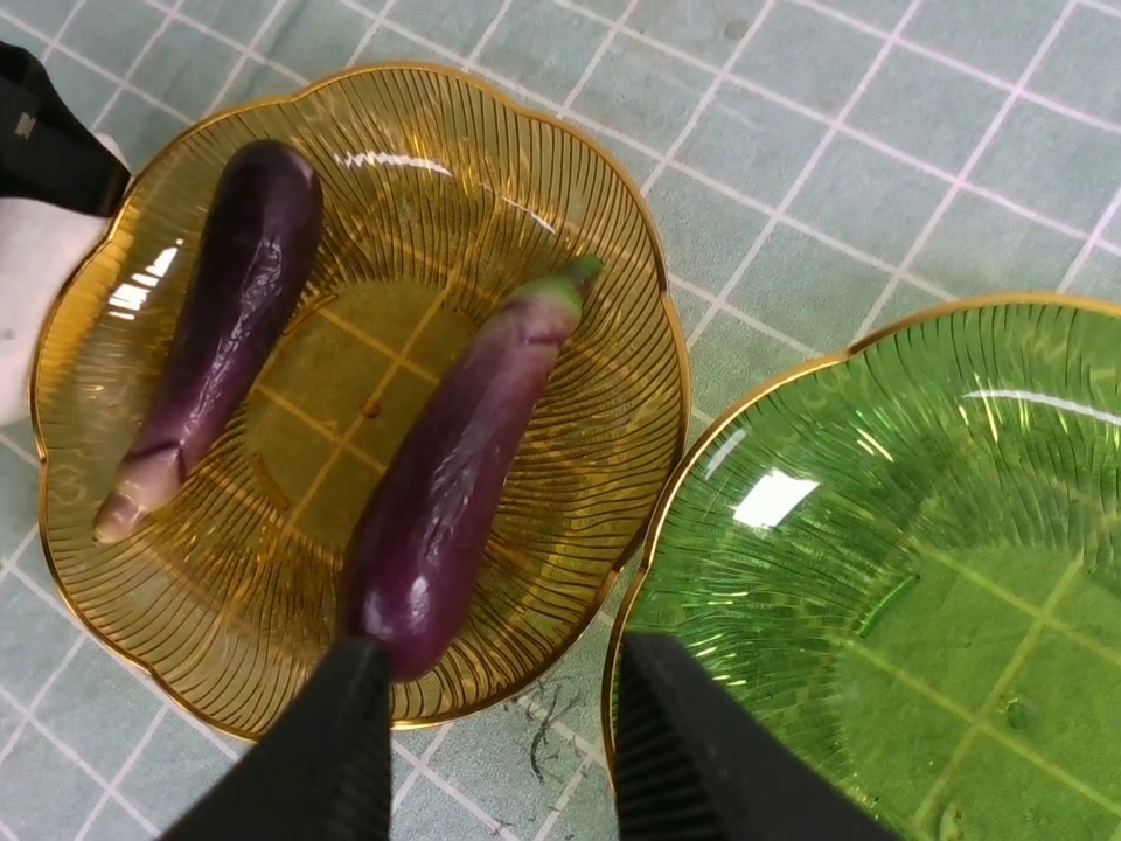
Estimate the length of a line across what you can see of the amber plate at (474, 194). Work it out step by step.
Physical span ≈ 24.4 cm
Edges: (172, 695), (547, 116)
Span in the image = √((547 − 172)² + (695 − 116)²) = 690 px
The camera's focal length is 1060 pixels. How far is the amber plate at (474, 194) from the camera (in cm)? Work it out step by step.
Depth = focal length × physical span ÷ span in the image = 1060 × 24.4 ÷ 690 = 37.5 cm
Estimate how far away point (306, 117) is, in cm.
41.3
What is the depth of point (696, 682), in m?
0.101
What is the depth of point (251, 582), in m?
0.408
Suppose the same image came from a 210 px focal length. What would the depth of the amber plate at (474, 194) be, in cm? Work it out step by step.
Depth = focal length × physical span ÷ span in the image = 210 × 24.4 ÷ 690 = 7.4 cm
